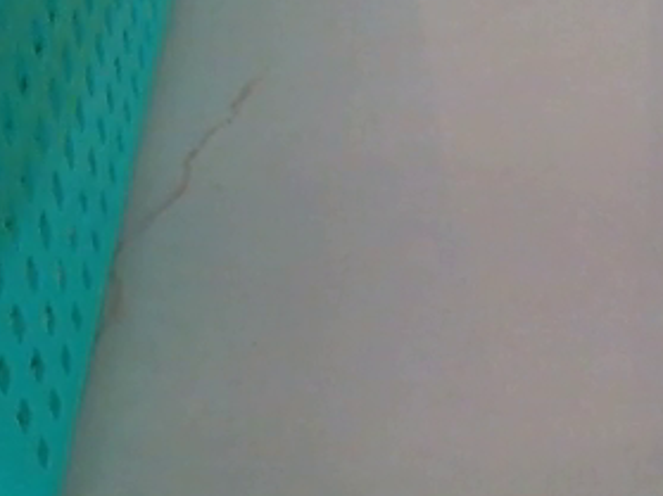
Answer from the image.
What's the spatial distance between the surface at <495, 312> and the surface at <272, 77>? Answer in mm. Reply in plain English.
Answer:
Approximately 104 mm.
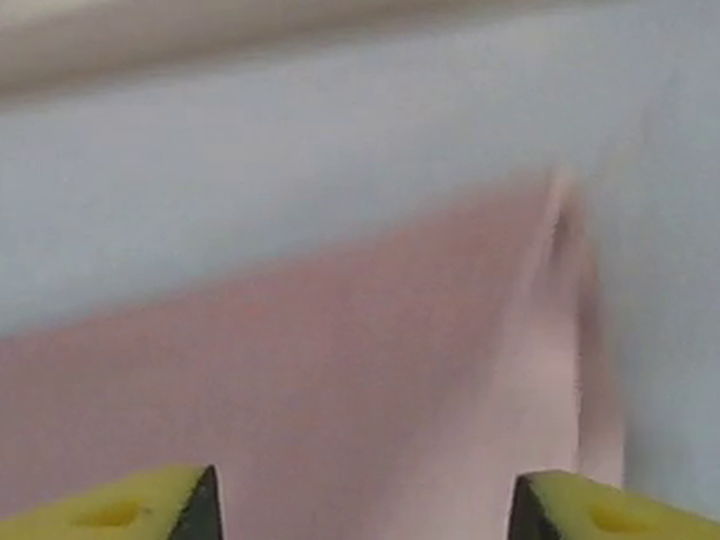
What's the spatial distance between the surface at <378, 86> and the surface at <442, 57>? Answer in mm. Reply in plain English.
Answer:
Approximately 21 mm.
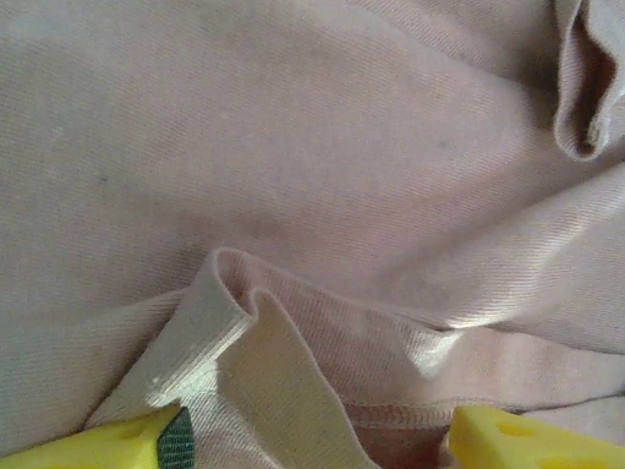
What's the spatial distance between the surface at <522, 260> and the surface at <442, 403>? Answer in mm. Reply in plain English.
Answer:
Approximately 41 mm.
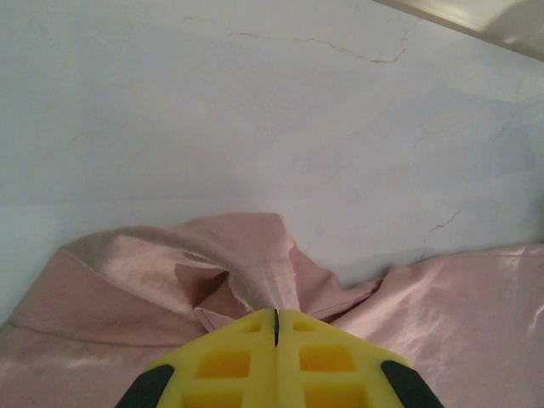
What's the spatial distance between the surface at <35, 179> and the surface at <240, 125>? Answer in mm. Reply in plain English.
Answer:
Approximately 127 mm.
